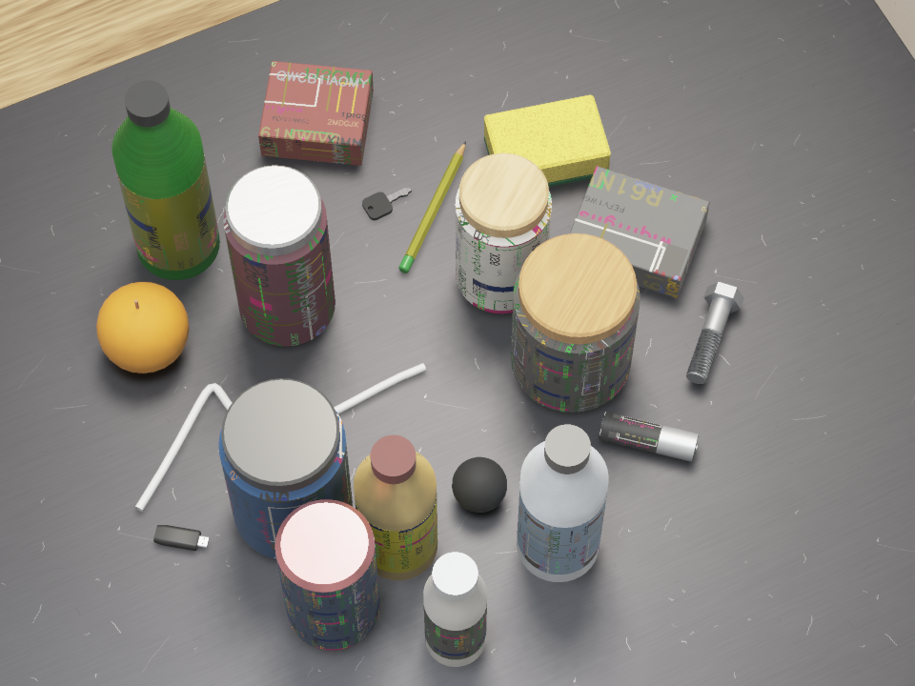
Can you tell how far the bottle @ (x=561, y=505) is from the camera? 1.54 m.
Judging from the image, how far is the plug @ (x=179, y=537) from the jar @ (x=281, y=456)? 0.15 m.
Between pixel (x=556, y=270) and pixel (x=518, y=336), what's the distance? 0.06 m.
Along the viewing direction, how far away is the plug @ (x=179, y=537)? 1.66 m.
